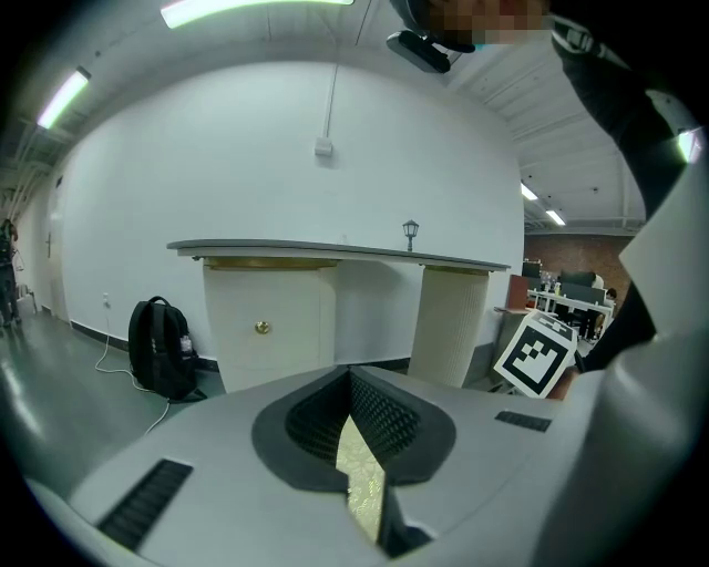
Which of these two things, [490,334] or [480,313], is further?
[490,334]

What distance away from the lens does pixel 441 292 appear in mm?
595

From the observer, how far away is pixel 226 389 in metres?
0.386

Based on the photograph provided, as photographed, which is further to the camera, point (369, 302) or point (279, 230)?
point (369, 302)

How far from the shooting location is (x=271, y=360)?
33.1 centimetres

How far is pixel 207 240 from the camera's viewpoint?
20.6 cm

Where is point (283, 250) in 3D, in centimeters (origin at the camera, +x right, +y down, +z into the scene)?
(-11.0, -5.2, 25.8)

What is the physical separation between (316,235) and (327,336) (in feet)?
1.807

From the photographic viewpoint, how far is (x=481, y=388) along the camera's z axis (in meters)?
1.100

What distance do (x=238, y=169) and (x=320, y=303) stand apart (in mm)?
882

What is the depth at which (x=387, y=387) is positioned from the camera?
0.256ft

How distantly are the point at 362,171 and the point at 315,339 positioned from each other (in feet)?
2.883

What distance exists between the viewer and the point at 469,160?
3.061ft

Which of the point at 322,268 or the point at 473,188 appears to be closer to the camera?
the point at 322,268

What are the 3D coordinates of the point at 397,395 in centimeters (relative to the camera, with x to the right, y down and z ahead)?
(2.2, 5.4, 6.9)

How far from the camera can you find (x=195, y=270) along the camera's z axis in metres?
0.711

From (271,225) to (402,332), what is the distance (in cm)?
97.9

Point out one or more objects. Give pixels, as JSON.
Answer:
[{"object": "black backpack", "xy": [160, 350]}, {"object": "seat", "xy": [360, 476]}]
